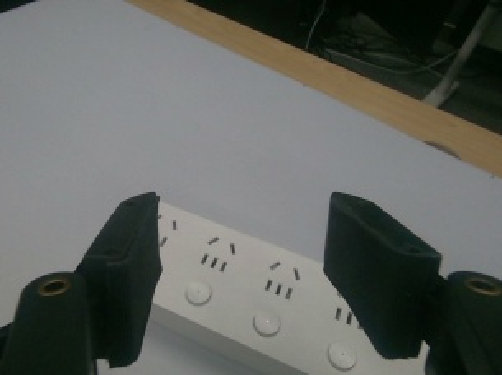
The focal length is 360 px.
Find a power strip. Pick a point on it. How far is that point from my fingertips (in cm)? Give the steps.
Where the fingertips would meet: pixel (231, 218), depth: about 11.2 cm
Power strip: pixel (249, 300), depth: about 20.3 cm
Ahead = object depth - fingertip depth = 20.3 - 11.2 = 9.1 cm
Right of the fingertips: about 1.7 cm
Down from the fingertips: about 5.2 cm
Distance = sqrt(ahead^2 + right^2 + down^2) = sqrt(9.1^2 + 1.7^2 + 5.2^2) = 10.6 cm
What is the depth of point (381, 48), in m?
1.65
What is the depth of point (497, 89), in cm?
159.3
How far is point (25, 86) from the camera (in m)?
0.38
